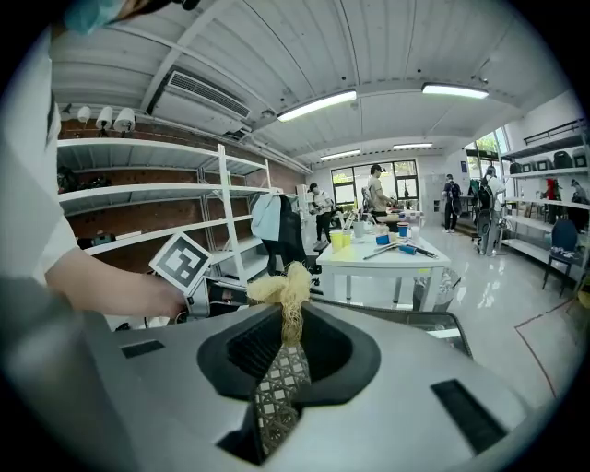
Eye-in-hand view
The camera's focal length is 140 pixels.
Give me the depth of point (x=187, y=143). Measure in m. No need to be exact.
1.6 m
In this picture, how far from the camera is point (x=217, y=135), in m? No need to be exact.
2.0 m
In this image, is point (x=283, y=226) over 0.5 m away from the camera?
Yes
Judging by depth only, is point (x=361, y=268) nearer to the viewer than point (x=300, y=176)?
Yes
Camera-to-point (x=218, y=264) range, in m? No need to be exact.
2.1 m
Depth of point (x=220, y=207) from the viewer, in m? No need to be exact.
2.2 m
